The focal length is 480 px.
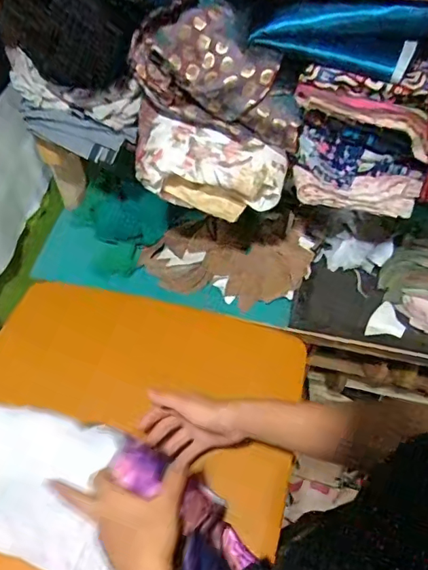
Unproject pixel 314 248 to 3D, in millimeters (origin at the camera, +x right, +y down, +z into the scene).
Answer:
(192, -59, 941)

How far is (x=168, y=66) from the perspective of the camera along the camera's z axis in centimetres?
61.5

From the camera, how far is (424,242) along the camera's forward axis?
913 millimetres

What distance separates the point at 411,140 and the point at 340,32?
15.6 cm

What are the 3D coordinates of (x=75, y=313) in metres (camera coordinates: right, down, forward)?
(-0.234, 0.055, 0.786)

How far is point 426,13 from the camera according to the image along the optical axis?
581mm

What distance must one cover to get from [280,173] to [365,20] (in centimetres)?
19.0

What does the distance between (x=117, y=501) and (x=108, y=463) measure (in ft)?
0.148

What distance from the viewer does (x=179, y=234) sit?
0.985 metres

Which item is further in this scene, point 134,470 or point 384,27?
point 384,27

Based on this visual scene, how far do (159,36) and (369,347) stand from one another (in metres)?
0.589

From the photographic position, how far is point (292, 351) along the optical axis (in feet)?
2.582

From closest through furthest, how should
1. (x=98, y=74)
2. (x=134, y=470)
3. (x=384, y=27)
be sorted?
(x=134, y=470), (x=384, y=27), (x=98, y=74)

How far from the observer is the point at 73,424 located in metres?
0.477

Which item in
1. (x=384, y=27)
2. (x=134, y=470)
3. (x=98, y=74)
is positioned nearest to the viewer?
(x=134, y=470)

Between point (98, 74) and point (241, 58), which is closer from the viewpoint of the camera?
point (241, 58)

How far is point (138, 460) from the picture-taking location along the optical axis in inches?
17.41

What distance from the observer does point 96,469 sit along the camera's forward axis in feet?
1.438

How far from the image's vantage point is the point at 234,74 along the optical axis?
61.4 cm

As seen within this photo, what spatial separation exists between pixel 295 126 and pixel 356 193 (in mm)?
135

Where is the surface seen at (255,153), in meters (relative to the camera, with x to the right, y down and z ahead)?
(0.054, -0.168, 0.678)

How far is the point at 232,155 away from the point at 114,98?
0.202 m

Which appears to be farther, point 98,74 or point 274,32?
point 98,74
